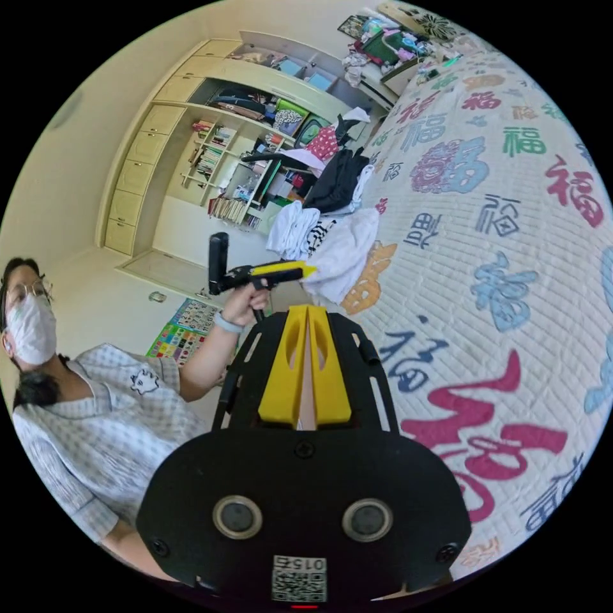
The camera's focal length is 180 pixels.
**Give me the direct distance from the spot at pixel 158,343 to the spot at pixel 219,223. I need it in cm. Number only.**
181.7

**the depth at the spot at pixel 219,223? I need it in cm. Number only.**
218.3

**Identify the one closer to the camera: the spot at pixel 264,378 or the spot at pixel 158,343.**
spot at pixel 264,378

**Which is at less depth: the spot at pixel 168,232 or the spot at pixel 453,209?**
spot at pixel 453,209

**I'd like the distance from the camera to the spot at pixel 408,410. I need it in cm. Number only.**
17.7

**how far apart the spot at pixel 408,410 and the spot at pixel 168,232
I need it in cm. Number only.**
315.0

**Tell me the distance between the spot at pixel 385,286 and the spot at pixel 264,378. I need it in cm. Number only.**
26.4

